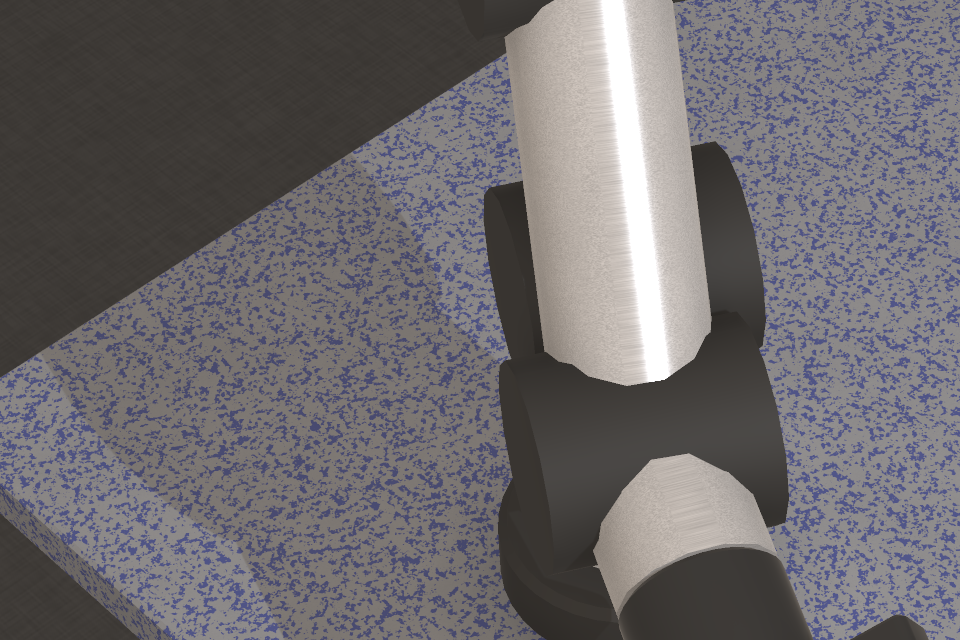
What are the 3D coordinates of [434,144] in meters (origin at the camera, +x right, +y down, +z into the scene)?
(-0.022, -0.087, 1.847)

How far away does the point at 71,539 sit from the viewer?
1679 millimetres

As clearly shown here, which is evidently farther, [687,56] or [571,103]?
[687,56]

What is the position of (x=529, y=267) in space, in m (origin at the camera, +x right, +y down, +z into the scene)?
(0.019, -0.021, 1.471)

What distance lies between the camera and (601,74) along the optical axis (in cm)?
143.1

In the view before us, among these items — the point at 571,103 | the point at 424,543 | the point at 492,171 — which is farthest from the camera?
the point at 492,171

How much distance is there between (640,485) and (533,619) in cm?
20.0

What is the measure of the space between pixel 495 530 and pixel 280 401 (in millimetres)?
129

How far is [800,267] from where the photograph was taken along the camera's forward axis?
1776 millimetres

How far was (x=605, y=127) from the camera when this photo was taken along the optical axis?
143.3cm

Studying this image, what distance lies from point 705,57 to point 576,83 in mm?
458

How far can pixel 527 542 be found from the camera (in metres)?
1.619

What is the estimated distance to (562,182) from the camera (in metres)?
1.440

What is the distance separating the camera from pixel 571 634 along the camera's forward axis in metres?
1.606

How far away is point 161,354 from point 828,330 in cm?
31.3

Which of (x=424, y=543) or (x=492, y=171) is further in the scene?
(x=492, y=171)

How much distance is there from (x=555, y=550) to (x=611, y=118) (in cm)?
16.8

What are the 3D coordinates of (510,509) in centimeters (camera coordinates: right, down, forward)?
(1.3, 8.3, 163.3)

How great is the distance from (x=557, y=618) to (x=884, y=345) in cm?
23.6

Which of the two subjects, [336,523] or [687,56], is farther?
[687,56]

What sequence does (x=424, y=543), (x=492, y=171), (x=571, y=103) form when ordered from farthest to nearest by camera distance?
(x=492, y=171) > (x=424, y=543) > (x=571, y=103)

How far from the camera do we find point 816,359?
173.4 cm

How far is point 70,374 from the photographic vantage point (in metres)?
1.750
